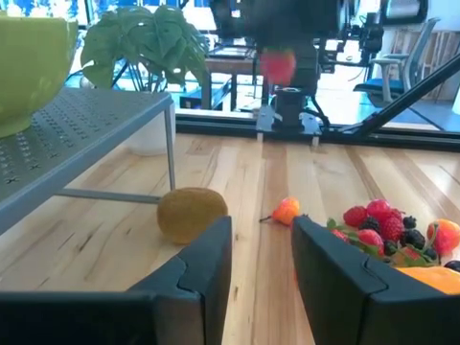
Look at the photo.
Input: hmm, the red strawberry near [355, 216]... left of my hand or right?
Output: right
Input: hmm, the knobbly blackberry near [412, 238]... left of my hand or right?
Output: right
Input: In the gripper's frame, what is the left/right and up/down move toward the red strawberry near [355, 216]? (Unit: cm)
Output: 12.1 right, then 10.8 down
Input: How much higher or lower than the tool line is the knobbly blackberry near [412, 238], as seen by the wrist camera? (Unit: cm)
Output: 11.5 down
